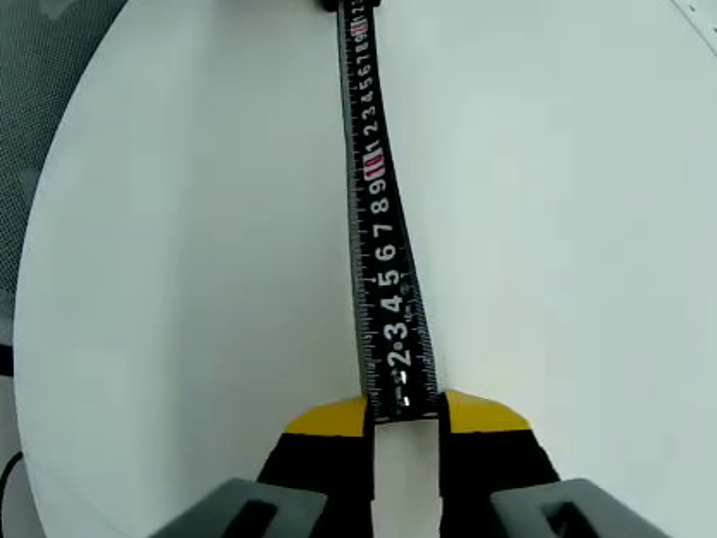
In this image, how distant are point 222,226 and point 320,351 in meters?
0.074

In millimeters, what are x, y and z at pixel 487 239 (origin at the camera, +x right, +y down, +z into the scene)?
(54, -12, 144)

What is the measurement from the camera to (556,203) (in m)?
0.144

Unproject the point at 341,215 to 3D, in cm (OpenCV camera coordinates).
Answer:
(-0.8, -2.3, 15.6)

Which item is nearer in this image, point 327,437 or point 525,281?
point 327,437

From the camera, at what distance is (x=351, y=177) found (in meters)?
0.154

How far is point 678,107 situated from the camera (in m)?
0.147

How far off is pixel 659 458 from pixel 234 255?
0.216 m

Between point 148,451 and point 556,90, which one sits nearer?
point 148,451

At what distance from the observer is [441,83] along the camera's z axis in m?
0.169

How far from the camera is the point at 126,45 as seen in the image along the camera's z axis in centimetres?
23.0

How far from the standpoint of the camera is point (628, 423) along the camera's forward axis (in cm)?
11.4

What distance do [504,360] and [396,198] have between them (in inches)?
3.06

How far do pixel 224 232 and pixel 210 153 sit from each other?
48mm

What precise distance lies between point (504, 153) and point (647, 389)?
13.0 cm

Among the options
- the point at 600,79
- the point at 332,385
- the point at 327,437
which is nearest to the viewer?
the point at 327,437

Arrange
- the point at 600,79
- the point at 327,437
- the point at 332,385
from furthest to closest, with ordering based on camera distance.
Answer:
the point at 600,79 > the point at 332,385 > the point at 327,437

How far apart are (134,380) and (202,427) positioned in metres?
0.044

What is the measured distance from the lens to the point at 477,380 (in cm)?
13.1

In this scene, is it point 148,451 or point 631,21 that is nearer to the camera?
point 148,451

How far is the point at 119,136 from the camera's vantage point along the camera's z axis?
0.194 meters

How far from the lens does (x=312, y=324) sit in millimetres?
145

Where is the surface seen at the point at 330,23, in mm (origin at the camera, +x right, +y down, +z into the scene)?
(-23, -155, 194)
